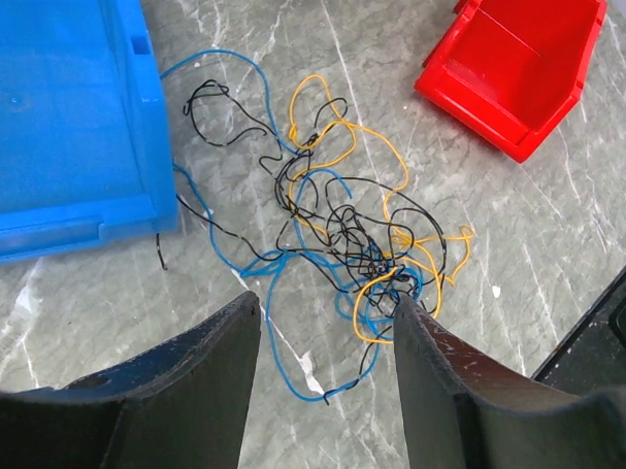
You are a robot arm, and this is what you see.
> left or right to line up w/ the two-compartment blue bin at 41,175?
Left.
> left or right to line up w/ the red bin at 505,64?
Right.
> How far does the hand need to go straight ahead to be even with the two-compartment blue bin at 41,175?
131 mm.
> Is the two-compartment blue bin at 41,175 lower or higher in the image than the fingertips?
Higher.
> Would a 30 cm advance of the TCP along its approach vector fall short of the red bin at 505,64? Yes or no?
Yes.
